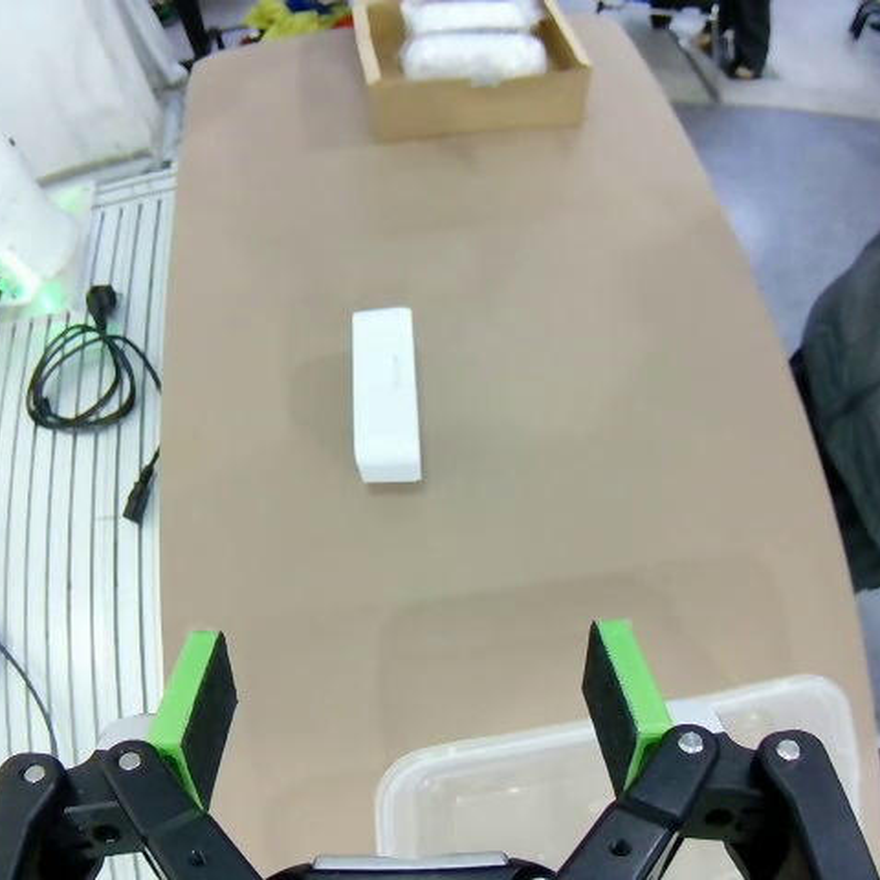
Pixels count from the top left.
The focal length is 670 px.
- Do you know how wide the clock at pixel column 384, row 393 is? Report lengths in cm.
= 4.8
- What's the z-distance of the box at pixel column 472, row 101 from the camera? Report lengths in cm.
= 64.9
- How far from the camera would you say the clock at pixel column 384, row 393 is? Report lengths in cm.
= 50.4
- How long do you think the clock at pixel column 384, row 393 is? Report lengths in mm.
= 140
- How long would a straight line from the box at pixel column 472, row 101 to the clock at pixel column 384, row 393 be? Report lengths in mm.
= 374
